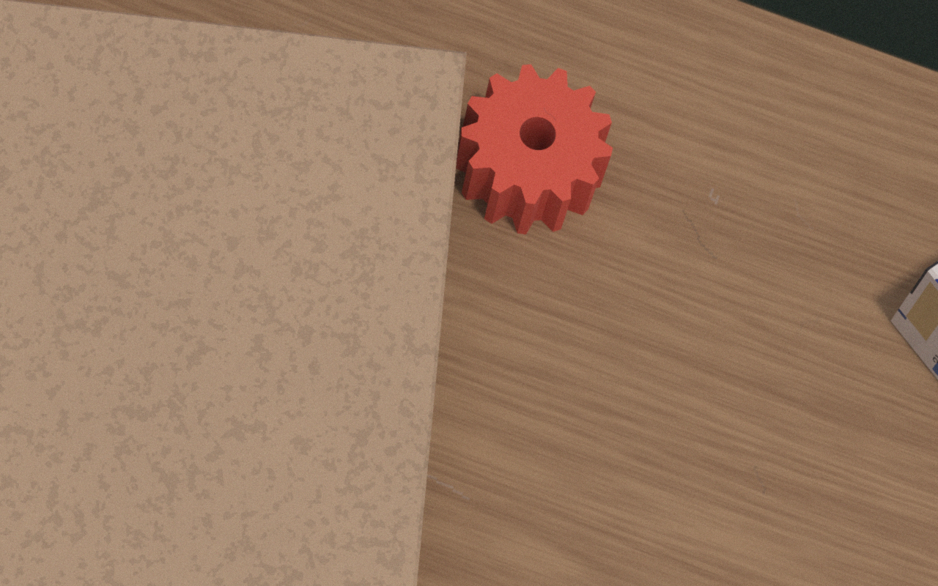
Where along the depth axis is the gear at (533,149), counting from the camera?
0.638 m

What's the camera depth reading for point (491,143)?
0.618 m

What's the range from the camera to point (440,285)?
0.599 m

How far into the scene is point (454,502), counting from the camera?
0.607 m

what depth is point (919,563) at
0.611 m

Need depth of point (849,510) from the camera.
0.614 m

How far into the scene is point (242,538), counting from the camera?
0.574 m

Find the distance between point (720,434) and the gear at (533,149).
0.081 m

